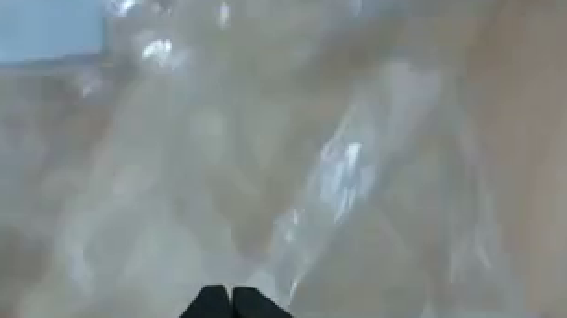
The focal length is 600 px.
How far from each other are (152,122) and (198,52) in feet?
0.081

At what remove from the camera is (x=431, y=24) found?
20.0cm

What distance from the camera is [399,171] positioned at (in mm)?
182

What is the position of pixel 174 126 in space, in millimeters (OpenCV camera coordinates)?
(-29, -9, 158)

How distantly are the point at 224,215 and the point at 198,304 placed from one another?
0.064 meters

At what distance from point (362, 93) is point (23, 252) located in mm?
106

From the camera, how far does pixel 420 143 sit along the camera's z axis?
0.187 m

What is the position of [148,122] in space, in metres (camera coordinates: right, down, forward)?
(-0.036, -0.010, 0.155)

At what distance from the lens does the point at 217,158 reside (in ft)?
0.526

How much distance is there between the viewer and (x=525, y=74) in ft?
0.687

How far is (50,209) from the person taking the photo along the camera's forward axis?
0.458ft

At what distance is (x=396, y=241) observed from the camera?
0.176 meters

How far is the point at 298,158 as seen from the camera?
170mm

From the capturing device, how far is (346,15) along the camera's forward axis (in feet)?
0.618

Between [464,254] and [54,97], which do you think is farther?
[464,254]

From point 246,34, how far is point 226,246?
0.200 feet

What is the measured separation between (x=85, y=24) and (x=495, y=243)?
0.134m

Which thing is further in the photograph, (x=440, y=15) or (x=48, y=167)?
(x=440, y=15)

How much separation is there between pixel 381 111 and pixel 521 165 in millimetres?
49

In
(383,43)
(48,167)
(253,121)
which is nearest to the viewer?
(48,167)

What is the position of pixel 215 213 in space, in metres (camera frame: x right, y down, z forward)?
(-0.018, 0.014, 0.156)

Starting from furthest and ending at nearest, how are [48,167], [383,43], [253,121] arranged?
[383,43] → [253,121] → [48,167]

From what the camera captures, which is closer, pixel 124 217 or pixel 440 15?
pixel 124 217
